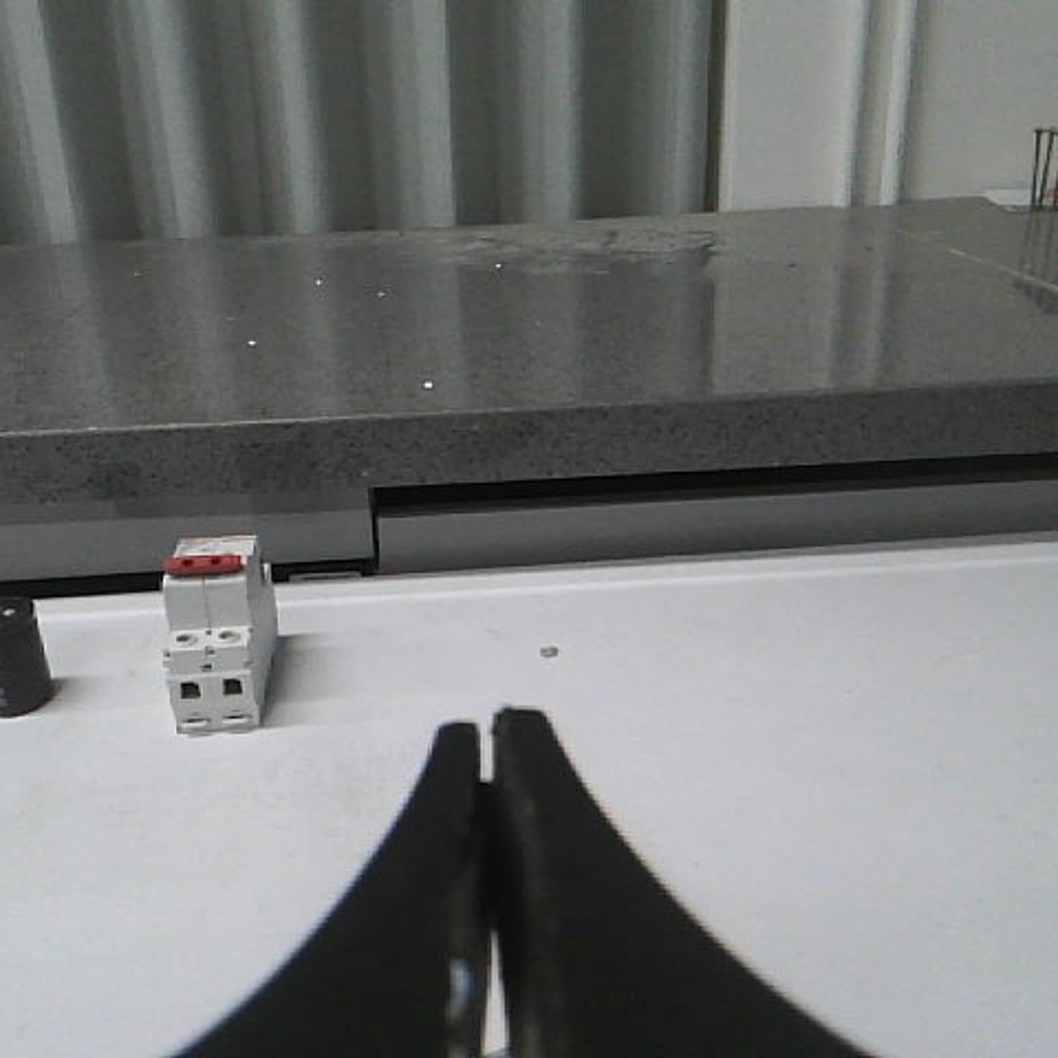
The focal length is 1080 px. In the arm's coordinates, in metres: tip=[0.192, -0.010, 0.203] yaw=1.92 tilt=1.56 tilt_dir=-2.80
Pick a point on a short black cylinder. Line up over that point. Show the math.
Short black cylinder: pixel (5, 649)
Where the gripper would land: below the picture
Offset right in the picture ≈ -0.216 m
Offset up in the picture ≈ 0.320 m
Picture right, in the arm's axes = (cos(yaw), sin(yaw)) = (cos(1.92), sin(1.92)) = (-0.342, 0.940)
Picture up, in the arm's axes = (-sin(yaw), cos(yaw)) = (-0.940, -0.342)
Move = offset right * picture right + offset up * picture up = -0.216 * (-0.342, 0.940) + 0.320 * (-0.940, -0.342) = (-0.227, -0.312) m
Goal = tip + move = (0.192, -0.010) + (-0.227, -0.312) = (-0.035, -0.322) m
Length of the move = sqrt((-0.227)^2 + (-0.312)^2) = 0.386 m
Lined up before moving (within 0.02 m)? 0.386 >= 0.02, so no
